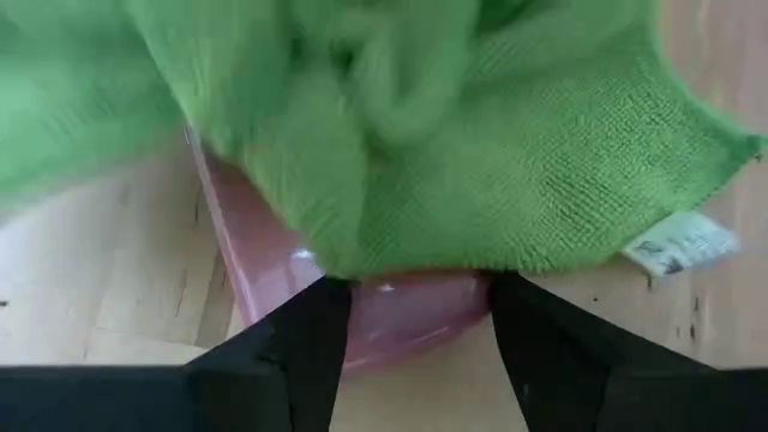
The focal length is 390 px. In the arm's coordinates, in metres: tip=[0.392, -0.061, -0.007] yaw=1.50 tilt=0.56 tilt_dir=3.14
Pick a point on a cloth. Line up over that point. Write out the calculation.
Cloth: pixel (529, 139)
Where the gripper would land: (423, 287)
Offset right in the picture ≈ 0.031 m
Offset up in the picture ≈ 0.042 m
Picture right, in the arm's axes = (cos(yaw), sin(yaw)) = (cos(1.50), sin(1.50)) = (0.071, 0.997)
Picture up, in the arm's axes = (-sin(yaw), cos(yaw)) = (-0.997, 0.071)
Move = offset right · picture right + offset up · picture up = 0.031 · (0.071, 0.997) + 0.042 · (-0.997, 0.071) = (-0.040, 0.034) m
Goal = tip + move = (0.392, -0.061) + (-0.040, 0.034) = (0.352, -0.027) m
Length of the move = √((-0.040)² + 0.034²) = 0.052 m
Lined up to begin with (within 0.02 m)? 0.052 ≥ 0.02, so no
